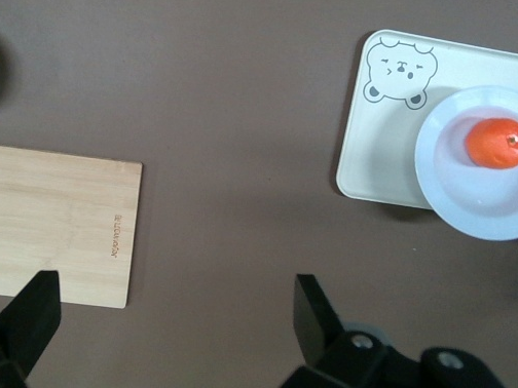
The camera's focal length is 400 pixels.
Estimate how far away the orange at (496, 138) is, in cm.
59.6
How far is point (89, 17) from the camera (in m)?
0.588
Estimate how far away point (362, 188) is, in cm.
63.9
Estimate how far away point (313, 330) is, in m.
0.124
